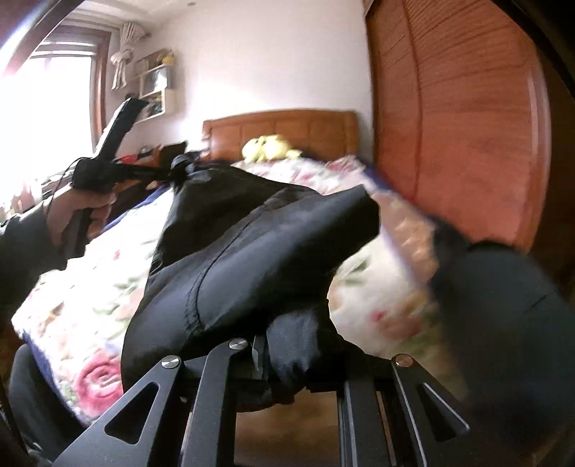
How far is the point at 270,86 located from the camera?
1729 mm

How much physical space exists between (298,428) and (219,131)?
88.21 inches

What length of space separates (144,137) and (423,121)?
8.713 feet

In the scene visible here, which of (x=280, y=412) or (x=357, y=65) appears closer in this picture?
(x=280, y=412)

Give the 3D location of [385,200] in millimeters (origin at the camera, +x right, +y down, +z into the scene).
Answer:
(391, -168, 791)

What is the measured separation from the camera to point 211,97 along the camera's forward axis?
1786 mm

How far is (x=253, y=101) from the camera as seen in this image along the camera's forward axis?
1.81 metres

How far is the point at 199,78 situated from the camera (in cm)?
167.7

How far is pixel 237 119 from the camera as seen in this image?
1849 millimetres

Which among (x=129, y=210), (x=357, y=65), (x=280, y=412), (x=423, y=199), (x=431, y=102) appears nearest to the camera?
(x=280, y=412)

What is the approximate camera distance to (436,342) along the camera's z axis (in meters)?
0.29

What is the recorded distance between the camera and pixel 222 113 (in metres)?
1.87

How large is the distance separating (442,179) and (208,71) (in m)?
2.27

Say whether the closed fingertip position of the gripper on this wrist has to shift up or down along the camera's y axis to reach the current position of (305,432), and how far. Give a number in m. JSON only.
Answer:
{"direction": "down", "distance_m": 0.187}

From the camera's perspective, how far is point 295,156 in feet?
5.59

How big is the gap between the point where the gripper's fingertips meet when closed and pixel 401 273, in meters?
0.43

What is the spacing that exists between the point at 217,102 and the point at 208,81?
283 millimetres

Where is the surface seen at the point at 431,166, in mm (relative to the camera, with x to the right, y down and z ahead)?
(600, -317, 725)

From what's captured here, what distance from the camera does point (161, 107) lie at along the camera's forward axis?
5.458ft

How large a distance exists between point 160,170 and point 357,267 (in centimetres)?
47.3

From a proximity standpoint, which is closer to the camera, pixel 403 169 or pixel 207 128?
pixel 403 169

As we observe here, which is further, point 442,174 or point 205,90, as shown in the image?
point 205,90

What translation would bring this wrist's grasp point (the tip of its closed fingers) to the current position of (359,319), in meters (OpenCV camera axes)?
(0.134, 0.101, 0.245)

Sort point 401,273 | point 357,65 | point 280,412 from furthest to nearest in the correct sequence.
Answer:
1. point 357,65
2. point 401,273
3. point 280,412

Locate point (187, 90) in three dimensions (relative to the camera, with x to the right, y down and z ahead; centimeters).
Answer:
(-102.0, -160.3, 173.6)

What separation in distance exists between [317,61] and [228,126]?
3.585 feet

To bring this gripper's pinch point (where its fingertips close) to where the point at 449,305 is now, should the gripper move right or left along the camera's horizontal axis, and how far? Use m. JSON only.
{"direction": "right", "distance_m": 0.297}
